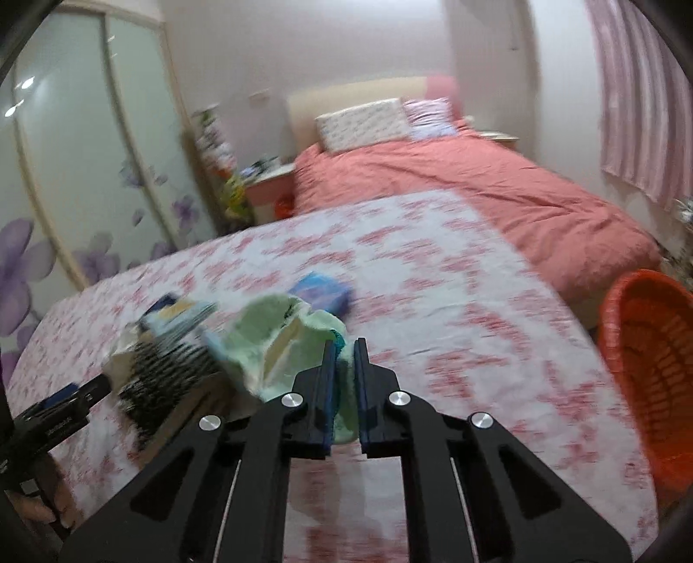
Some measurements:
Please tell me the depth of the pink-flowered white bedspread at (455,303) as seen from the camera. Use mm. ~214 millimeters
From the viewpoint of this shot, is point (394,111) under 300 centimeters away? yes
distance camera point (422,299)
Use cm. ~22.6 centimeters
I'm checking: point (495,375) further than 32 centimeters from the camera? no
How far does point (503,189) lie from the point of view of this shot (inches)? ~37.5 inches
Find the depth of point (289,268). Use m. ~0.301 meters
